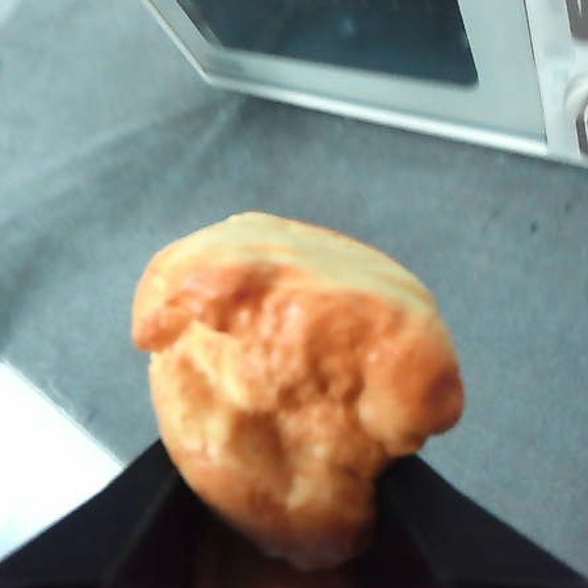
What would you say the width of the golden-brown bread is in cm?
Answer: 4.7 cm
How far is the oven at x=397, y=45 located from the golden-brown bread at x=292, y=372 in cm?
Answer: 30.2 cm
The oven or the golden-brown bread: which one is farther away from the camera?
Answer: the oven
